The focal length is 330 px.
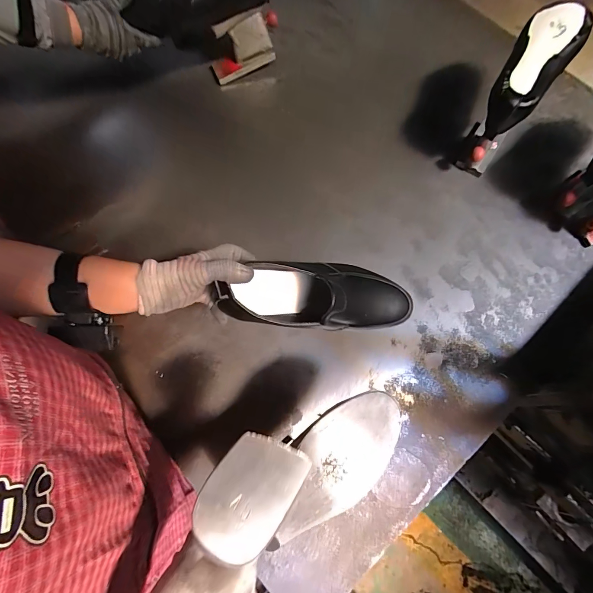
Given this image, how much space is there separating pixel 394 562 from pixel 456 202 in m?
1.180

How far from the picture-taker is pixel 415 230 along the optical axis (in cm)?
65.9

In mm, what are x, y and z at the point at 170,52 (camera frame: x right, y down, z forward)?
(-285, -551, 796)

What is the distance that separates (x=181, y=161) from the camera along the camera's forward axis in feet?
2.949

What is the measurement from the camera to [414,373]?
56.5 centimetres

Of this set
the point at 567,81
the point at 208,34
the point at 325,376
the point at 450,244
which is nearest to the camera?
the point at 325,376

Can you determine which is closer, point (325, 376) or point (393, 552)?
point (325, 376)

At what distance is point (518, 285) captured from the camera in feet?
2.046

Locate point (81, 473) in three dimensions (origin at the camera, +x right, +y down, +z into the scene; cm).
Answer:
(-18.0, 15.0, 27.3)

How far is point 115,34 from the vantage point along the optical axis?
614 mm

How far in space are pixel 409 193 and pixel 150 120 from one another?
665 millimetres

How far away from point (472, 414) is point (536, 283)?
0.292 meters

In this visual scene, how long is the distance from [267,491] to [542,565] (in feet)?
4.143

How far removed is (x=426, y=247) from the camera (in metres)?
0.644

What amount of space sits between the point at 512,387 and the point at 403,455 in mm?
233

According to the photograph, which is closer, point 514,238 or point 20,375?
point 20,375

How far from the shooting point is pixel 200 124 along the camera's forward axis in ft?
2.834

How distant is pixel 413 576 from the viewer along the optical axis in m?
1.046

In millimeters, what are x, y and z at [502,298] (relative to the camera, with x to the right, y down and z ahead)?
(393, 6, 613)

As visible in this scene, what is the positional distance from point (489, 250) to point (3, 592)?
0.761 m

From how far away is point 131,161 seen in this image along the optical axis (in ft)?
2.926

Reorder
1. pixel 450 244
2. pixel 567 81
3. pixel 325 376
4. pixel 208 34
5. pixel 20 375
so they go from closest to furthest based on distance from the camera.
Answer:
pixel 20 375
pixel 325 376
pixel 450 244
pixel 208 34
pixel 567 81

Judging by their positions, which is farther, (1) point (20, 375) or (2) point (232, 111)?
(2) point (232, 111)
